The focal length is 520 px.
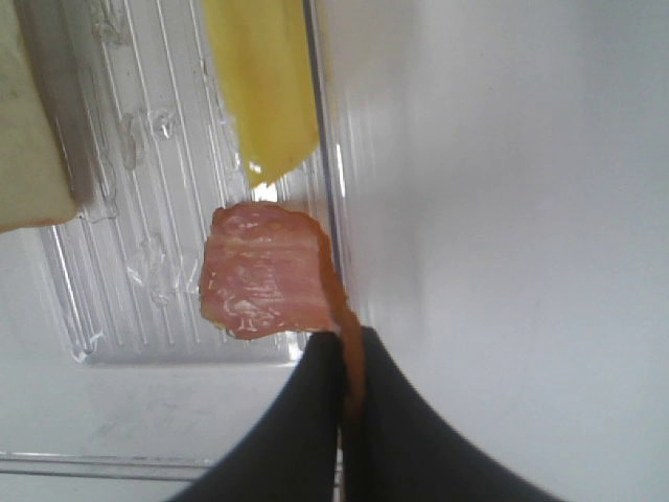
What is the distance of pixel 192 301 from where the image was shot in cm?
20.1

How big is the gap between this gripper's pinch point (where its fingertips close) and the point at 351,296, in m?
0.07

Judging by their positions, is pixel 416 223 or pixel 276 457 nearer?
pixel 276 457

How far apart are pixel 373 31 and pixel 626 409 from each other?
0.507 feet

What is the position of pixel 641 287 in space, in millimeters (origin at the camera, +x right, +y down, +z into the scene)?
(100, 18, 171)

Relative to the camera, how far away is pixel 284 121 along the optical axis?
10.4 centimetres

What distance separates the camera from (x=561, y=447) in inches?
7.59

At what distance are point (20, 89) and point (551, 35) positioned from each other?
0.16 metres

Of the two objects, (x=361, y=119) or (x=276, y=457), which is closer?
(x=276, y=457)

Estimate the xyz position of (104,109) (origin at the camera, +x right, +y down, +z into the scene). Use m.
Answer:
(-0.081, -0.043, 0.186)

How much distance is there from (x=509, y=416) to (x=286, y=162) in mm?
141

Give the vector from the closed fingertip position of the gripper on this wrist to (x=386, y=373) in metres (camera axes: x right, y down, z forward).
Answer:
(0.009, -0.006, -0.026)

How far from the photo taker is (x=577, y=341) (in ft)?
0.59

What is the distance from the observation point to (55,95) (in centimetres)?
18.1

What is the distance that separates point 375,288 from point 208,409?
90mm

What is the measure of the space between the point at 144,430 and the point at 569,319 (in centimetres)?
17.6

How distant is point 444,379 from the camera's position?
19.3cm

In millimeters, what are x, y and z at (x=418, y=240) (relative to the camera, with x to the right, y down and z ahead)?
(29, 3, 179)

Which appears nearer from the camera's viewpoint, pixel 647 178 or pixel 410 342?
pixel 647 178

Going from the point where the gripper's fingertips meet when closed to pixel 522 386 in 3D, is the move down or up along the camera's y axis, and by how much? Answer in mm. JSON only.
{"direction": "down", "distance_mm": 24}

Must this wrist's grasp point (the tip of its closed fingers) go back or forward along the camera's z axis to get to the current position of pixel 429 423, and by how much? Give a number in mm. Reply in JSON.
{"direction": "back", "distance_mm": 41}

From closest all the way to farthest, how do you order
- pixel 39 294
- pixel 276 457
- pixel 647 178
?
pixel 276 457 < pixel 647 178 < pixel 39 294

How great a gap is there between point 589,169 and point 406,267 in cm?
6.5

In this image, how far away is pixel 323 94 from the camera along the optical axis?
0.559ft

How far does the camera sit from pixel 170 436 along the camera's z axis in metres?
0.22

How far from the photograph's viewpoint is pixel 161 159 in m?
0.19

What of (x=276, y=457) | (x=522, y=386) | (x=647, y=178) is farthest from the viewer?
(x=522, y=386)
